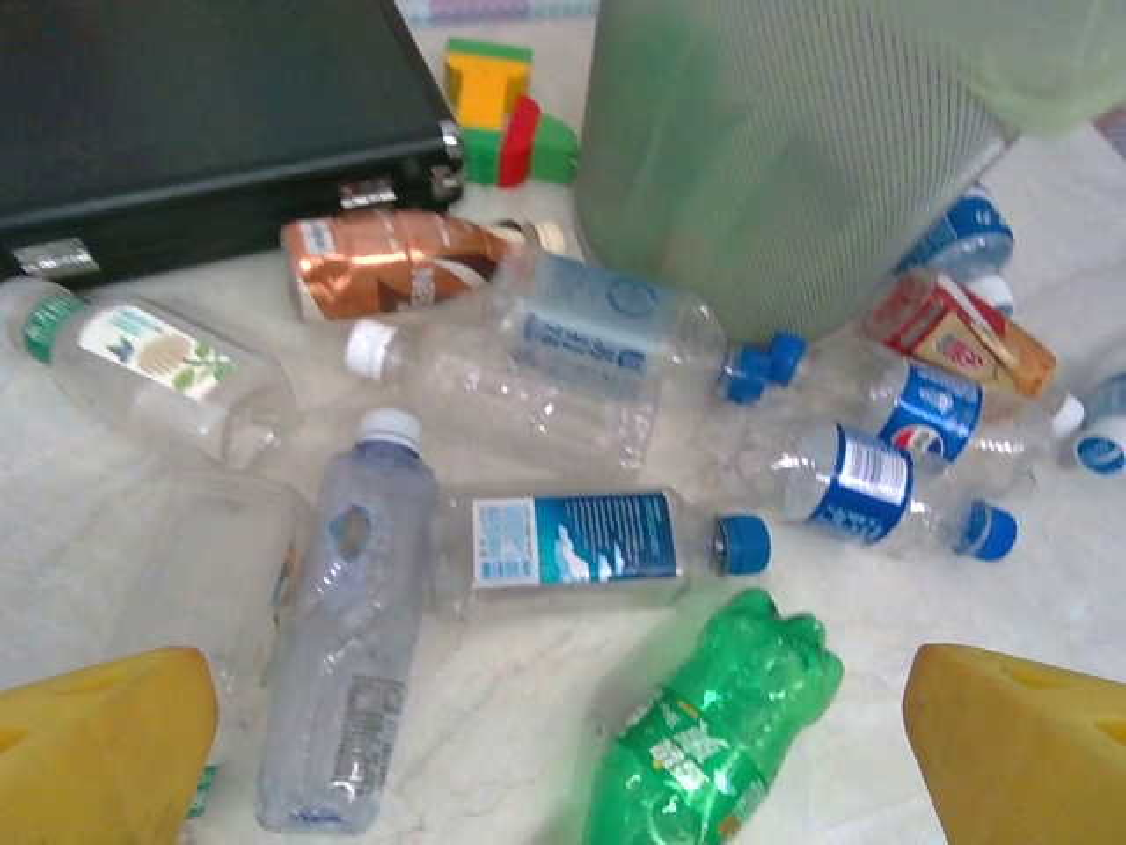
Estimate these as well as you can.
> the copper-brown bottle seen at (x=377, y=263), width
5.3cm
> For the log: distance between the flat black case seen at (x=176, y=106) and the copper-brown bottle seen at (x=377, y=263)?
15.7cm
> Which of the flat black case and the green bottle seen at (x=702, y=740) is the camera farther from?
The flat black case
> Say the depth of the orange carton.
39.0cm
